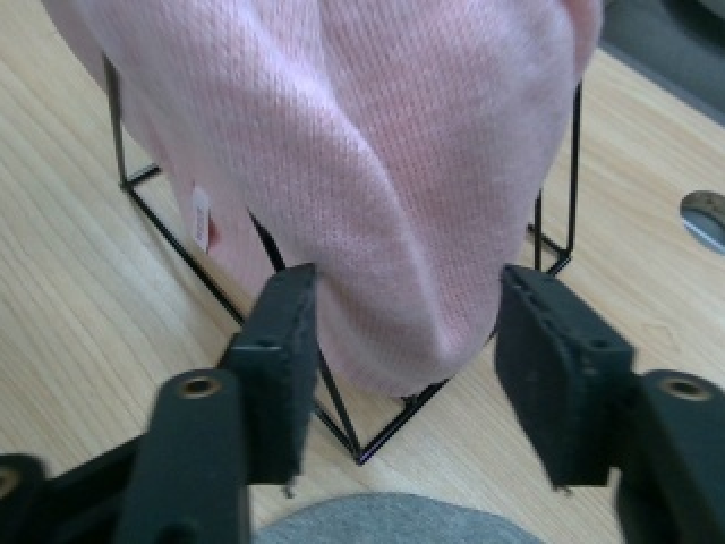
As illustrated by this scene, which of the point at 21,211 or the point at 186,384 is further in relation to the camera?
the point at 21,211

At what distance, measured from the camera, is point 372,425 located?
0.22 metres

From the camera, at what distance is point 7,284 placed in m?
0.23

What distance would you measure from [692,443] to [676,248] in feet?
0.90

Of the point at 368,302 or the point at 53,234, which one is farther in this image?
the point at 53,234

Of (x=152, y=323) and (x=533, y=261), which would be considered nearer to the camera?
(x=152, y=323)

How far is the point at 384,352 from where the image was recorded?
0.15 meters

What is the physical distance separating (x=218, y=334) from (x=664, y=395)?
0.20 m

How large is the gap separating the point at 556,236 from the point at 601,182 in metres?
0.06

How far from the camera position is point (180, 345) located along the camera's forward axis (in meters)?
0.23

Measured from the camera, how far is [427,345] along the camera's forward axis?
15.1cm

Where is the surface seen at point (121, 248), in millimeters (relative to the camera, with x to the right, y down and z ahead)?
(-122, -12, 249)

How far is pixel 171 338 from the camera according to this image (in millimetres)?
228

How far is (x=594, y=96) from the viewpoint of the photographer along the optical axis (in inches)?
13.59

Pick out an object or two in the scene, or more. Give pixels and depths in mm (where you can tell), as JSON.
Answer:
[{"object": "stand", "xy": [386, 436], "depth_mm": 214}, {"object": "hat", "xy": [374, 146]}]

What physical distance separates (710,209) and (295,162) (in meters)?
0.30

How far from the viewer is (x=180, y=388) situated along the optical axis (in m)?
0.07

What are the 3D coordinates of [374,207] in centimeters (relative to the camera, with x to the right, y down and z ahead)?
(0.3, -1.6, 12.0)
